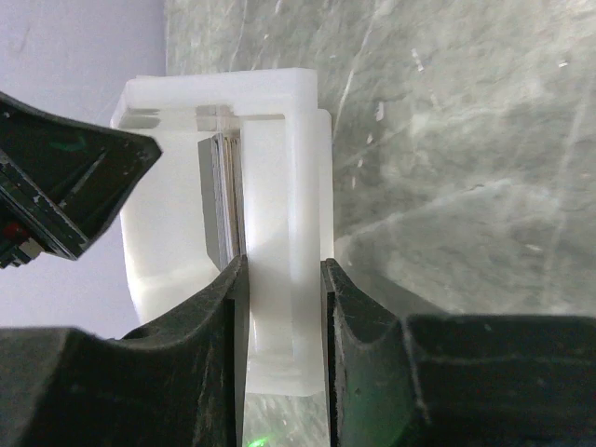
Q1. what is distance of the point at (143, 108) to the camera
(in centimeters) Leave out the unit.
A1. 13.9

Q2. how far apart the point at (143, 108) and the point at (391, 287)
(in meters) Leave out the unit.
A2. 0.116

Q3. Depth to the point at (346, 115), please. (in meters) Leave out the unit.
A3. 0.150

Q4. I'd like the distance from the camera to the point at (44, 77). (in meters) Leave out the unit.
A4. 0.415

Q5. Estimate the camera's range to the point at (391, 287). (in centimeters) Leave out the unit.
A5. 13.8

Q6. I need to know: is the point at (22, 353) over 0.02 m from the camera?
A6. yes

